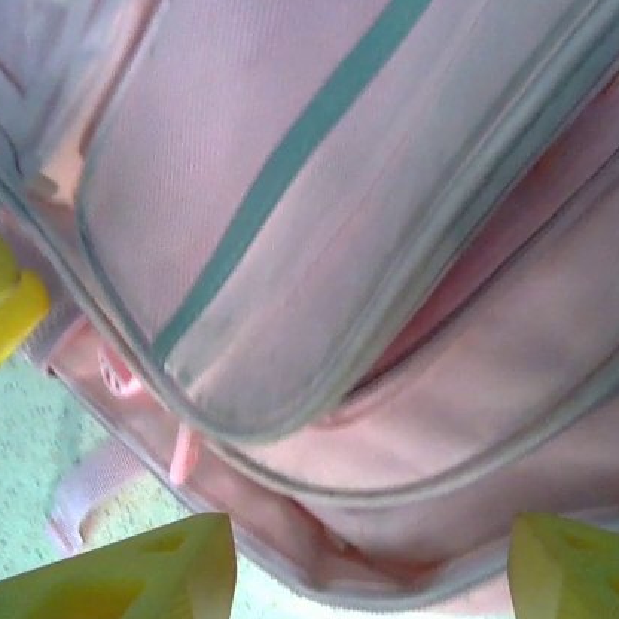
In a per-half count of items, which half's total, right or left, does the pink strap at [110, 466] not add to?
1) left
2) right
2
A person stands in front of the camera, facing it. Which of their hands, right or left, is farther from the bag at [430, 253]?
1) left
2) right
2
